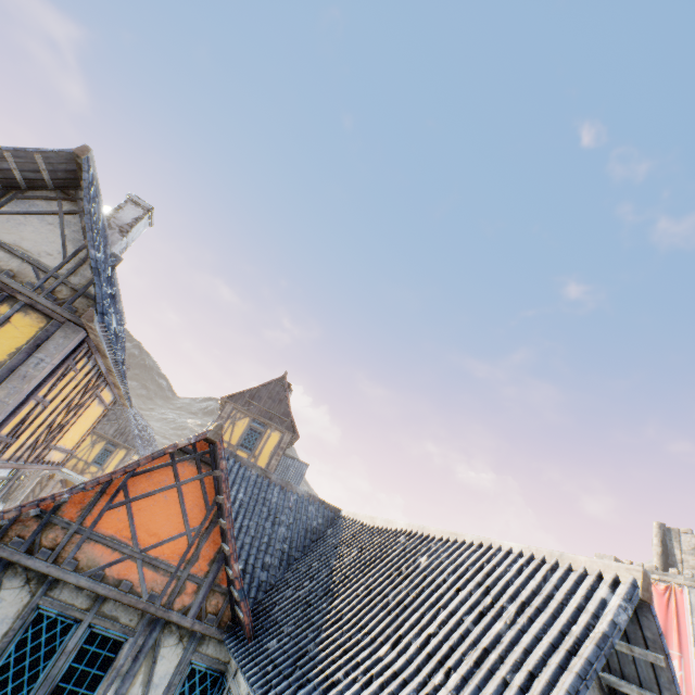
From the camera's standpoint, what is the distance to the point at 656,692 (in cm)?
388

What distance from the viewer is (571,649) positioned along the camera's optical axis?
3457mm

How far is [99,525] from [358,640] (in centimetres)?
461

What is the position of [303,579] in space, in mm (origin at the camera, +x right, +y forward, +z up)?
(-911, 7199, -4803)

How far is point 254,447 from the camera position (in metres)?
19.2

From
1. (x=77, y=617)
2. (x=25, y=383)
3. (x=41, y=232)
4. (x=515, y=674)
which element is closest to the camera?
(x=515, y=674)

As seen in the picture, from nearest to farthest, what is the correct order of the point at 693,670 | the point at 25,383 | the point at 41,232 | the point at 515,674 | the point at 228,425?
1. the point at 515,674
2. the point at 25,383
3. the point at 41,232
4. the point at 228,425
5. the point at 693,670

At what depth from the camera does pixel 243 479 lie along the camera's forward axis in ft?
30.2

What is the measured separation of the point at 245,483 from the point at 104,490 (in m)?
3.60

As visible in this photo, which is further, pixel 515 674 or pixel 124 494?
pixel 124 494

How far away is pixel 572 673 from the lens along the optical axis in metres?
3.21

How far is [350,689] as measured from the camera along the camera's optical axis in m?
4.08

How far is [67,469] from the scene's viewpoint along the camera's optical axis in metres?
23.6

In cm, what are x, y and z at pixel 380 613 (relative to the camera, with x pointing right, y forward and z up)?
(50, 523, -400)

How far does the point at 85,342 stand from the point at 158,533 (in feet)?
14.3

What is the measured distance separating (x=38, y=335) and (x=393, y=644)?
8.24m

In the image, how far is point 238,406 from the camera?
19.9m

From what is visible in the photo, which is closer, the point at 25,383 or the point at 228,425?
the point at 25,383

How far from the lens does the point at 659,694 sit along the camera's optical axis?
152 inches

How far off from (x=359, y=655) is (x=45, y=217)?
10.1 metres

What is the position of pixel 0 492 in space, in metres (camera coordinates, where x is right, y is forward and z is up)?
(-10.53, 10.55, -4.40)

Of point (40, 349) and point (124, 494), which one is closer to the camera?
point (124, 494)

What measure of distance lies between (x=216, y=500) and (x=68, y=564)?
2.30m
